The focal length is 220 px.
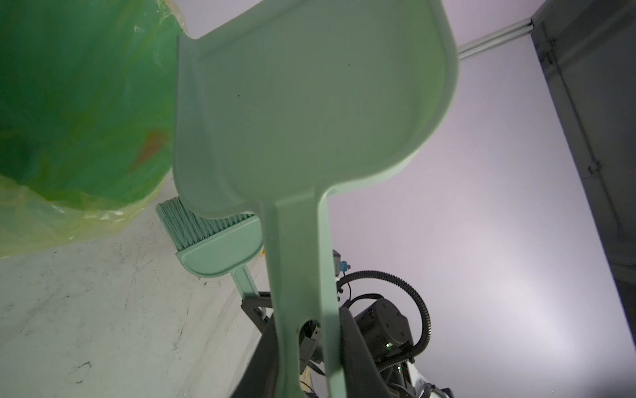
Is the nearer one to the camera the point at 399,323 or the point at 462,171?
the point at 399,323

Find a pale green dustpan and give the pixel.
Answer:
[310,113]

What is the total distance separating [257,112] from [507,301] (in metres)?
0.892

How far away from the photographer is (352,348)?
67mm

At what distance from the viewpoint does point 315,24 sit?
0.134 meters

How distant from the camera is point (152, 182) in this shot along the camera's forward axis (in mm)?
162

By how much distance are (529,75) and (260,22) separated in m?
0.879

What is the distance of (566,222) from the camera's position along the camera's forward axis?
0.635 m

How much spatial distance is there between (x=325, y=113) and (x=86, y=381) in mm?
427

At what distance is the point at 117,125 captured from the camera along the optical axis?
0.248 m

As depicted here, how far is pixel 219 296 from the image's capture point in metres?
0.528

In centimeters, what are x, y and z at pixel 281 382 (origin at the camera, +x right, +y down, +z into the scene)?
(-0.9, 5.0, 6.4)

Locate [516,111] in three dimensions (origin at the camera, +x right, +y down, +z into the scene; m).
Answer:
(0.612, -0.236, 0.668)

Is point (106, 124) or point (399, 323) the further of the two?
point (399, 323)

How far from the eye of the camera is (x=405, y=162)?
0.276 feet

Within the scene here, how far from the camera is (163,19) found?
21.2 centimetres

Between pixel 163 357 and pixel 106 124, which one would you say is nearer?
pixel 106 124

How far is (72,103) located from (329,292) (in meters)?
0.344
